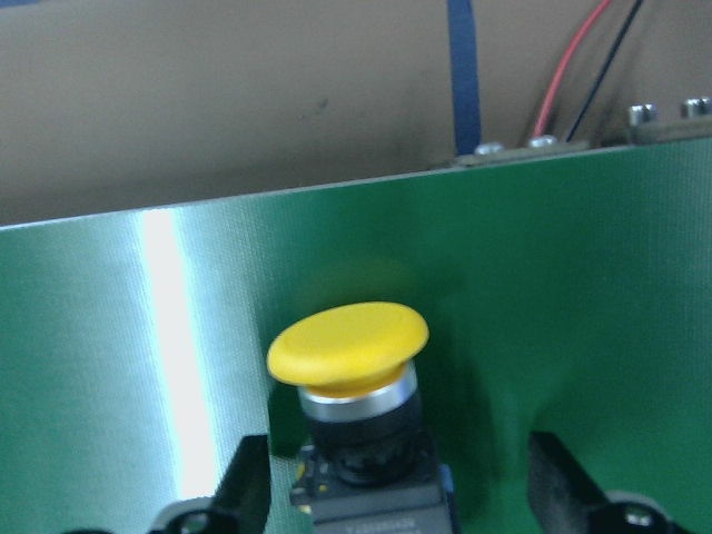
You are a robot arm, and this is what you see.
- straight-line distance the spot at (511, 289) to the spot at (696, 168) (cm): 5.7
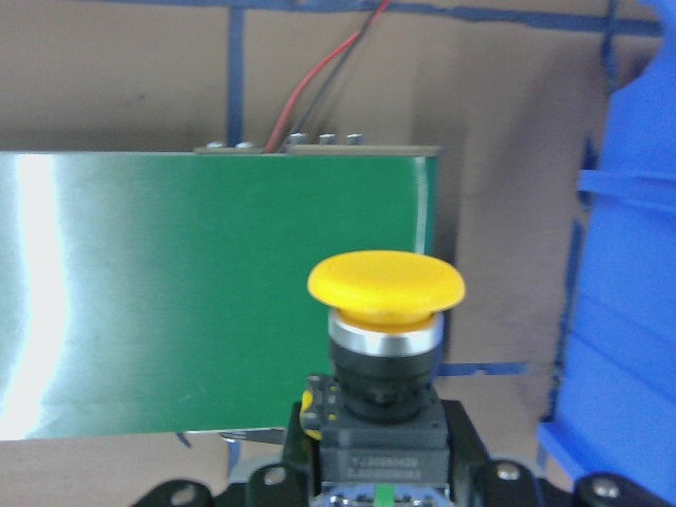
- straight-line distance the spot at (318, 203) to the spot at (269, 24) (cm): 13.0
